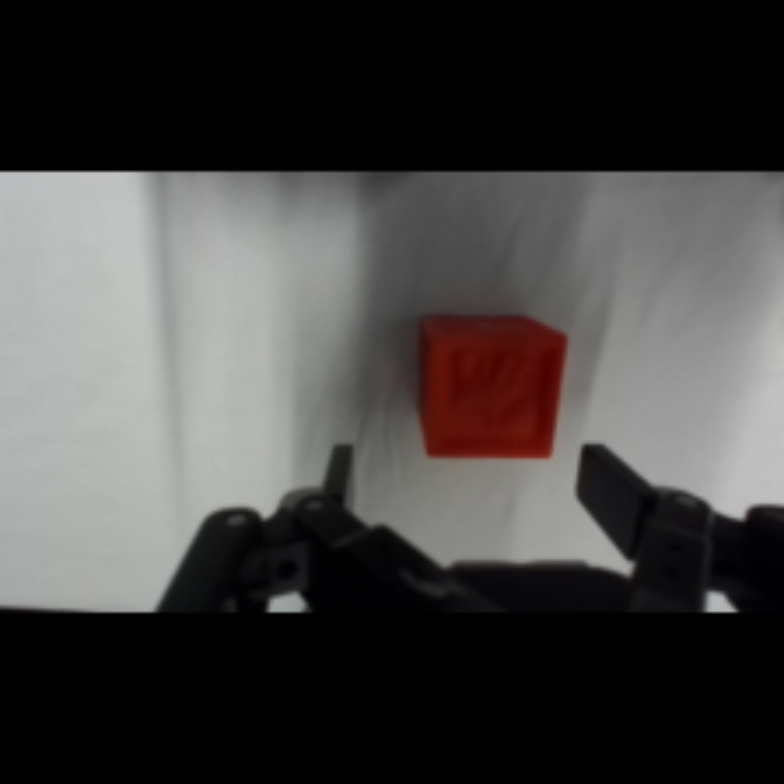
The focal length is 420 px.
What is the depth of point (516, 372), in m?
0.175
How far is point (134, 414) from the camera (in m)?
0.237
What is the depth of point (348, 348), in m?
0.224
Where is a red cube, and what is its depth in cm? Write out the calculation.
Pixel: (491, 386)
Opposite edges: (425, 386), (558, 386)
Span in pixels = 558 − 425 = 133 px
True span ≈ 5.5 cm
Depth = focal length × true span ÷ span in pixels = 420 × 5.5 ÷ 133 = 17.4 cm
